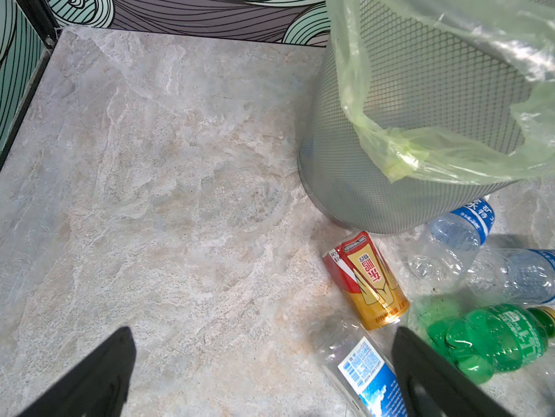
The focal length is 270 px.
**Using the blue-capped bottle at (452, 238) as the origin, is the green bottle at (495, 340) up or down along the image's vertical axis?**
down

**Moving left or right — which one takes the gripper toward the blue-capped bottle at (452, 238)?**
right

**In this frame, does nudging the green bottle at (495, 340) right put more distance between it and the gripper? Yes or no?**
yes

